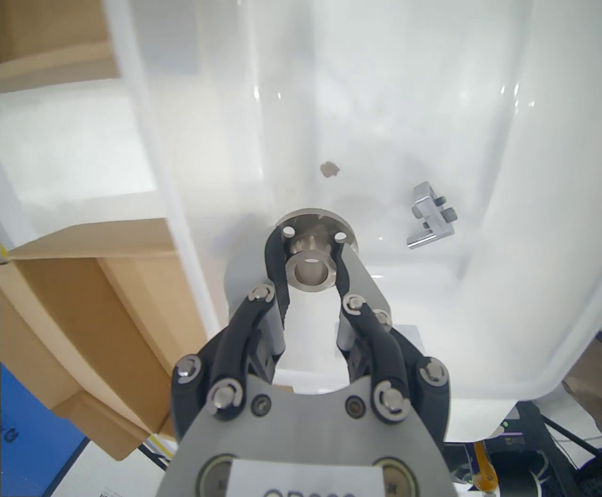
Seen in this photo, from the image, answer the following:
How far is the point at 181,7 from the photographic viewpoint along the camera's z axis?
88mm

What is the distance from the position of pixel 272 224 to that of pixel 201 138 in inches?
3.64

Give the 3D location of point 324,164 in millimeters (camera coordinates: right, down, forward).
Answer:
(19, -62, 164)

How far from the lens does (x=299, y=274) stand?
0.136 m

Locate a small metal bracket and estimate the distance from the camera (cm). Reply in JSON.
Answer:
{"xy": [432, 221], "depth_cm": 16.1}

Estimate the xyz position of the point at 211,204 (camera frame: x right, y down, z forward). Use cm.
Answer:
(-4.5, -2.4, 11.7)

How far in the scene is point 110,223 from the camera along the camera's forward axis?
0.204m

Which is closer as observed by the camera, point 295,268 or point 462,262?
point 295,268

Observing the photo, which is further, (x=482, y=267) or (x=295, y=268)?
(x=482, y=267)

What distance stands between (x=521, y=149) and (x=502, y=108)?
1.22 inches

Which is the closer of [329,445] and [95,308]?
[329,445]

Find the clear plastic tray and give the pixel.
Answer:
(541, 263)

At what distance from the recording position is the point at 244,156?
0.153 metres

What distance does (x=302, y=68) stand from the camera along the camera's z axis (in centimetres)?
13.8

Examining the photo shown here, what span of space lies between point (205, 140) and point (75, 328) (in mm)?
271

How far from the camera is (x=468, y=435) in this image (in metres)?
0.306

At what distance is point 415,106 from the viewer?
14.0 centimetres

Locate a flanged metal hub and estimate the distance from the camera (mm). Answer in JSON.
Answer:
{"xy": [316, 224], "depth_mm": 132}

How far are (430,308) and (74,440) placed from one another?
2579mm

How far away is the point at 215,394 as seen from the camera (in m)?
0.060
